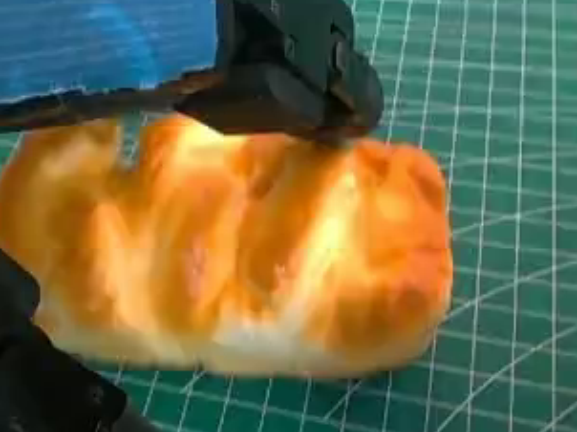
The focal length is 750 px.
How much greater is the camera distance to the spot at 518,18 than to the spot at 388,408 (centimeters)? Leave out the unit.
7.7

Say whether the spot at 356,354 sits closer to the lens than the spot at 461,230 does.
Yes.

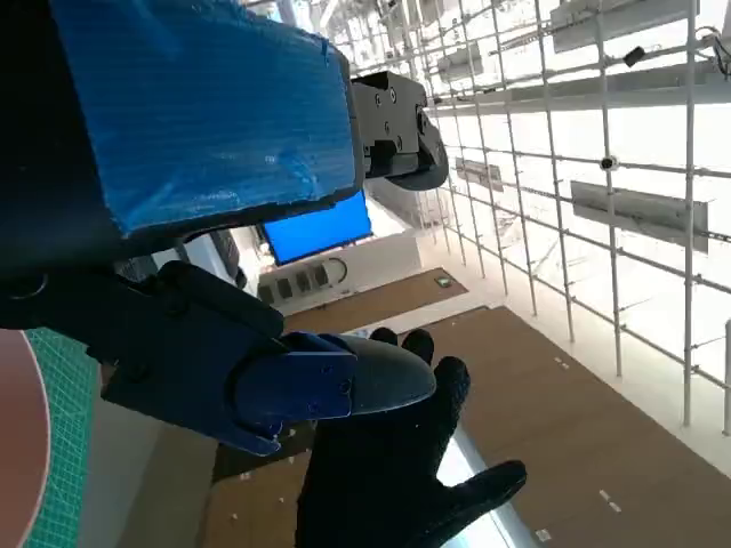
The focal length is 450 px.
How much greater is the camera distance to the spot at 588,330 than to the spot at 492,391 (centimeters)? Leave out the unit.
59.0

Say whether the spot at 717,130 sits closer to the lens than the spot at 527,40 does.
Yes.

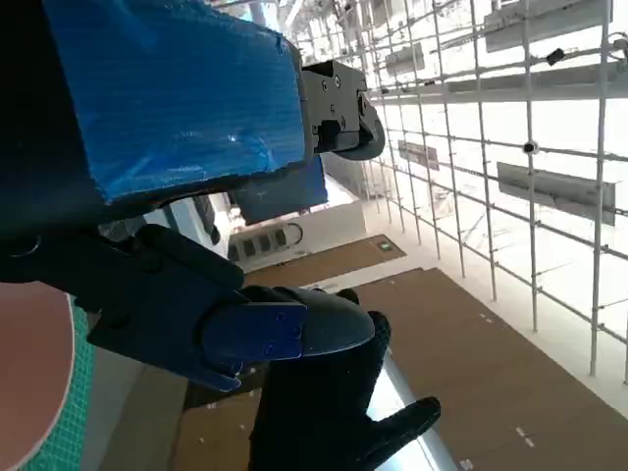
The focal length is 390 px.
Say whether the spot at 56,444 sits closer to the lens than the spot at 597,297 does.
Yes.

